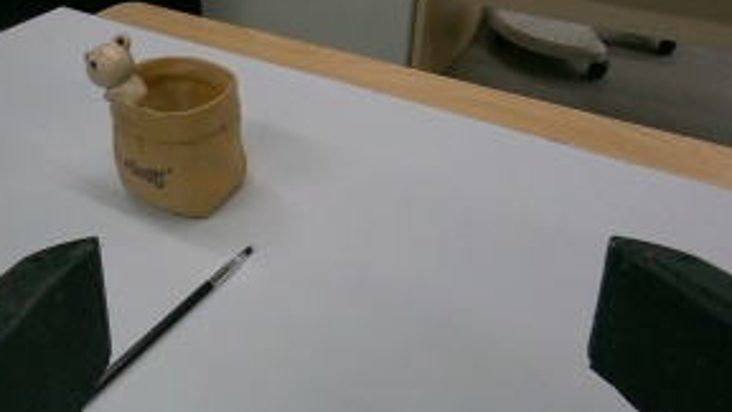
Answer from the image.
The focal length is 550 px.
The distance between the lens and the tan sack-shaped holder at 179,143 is 31.3 cm.
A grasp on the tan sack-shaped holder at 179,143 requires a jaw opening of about 7.4 cm.
